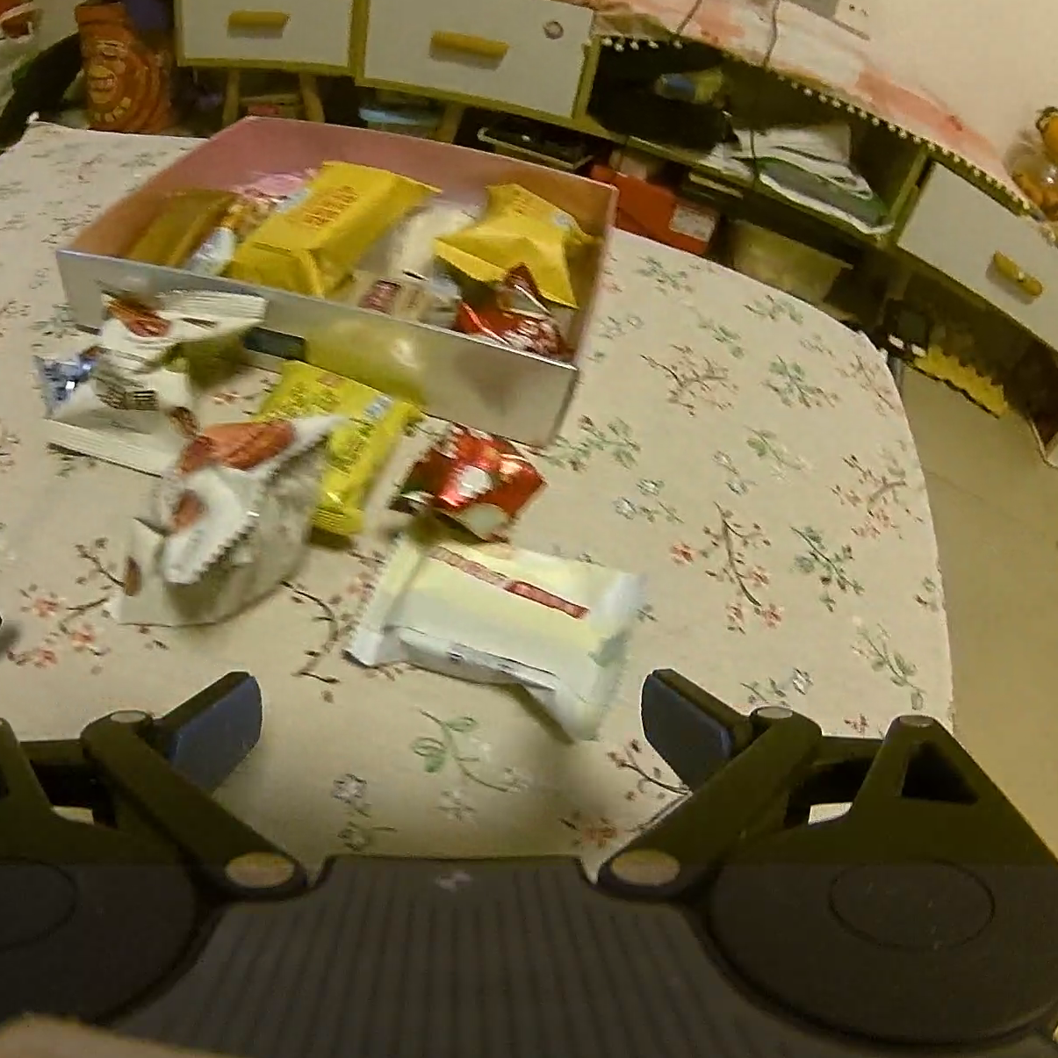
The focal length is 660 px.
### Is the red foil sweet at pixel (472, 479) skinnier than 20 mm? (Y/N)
N.

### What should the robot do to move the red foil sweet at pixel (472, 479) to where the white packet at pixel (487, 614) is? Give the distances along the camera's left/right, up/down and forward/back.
Right by 5 mm, down by 43 mm and forward by 2 mm.

